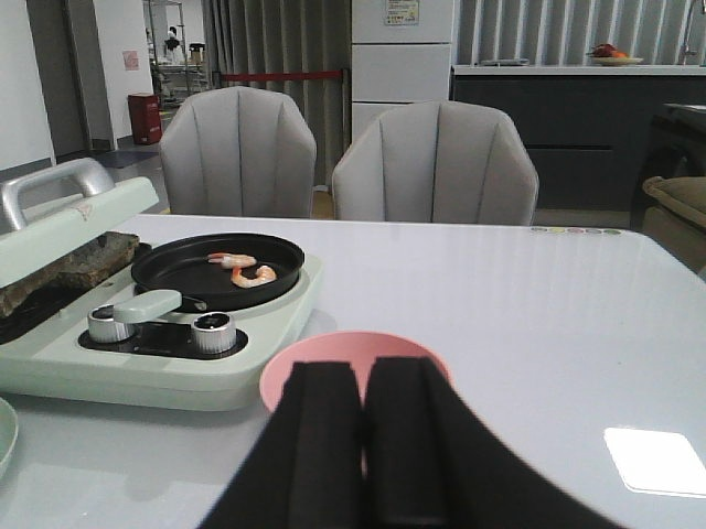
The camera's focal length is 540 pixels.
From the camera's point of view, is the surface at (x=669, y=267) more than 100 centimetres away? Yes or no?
No.
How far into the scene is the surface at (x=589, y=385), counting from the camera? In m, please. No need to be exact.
0.47 metres.
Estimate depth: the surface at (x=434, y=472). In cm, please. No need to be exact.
8 centimetres.
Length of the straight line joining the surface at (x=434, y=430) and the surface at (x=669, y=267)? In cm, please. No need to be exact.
76 centimetres.
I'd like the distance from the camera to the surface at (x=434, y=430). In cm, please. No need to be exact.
9 centimetres.
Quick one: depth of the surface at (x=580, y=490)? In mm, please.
360 millimetres.
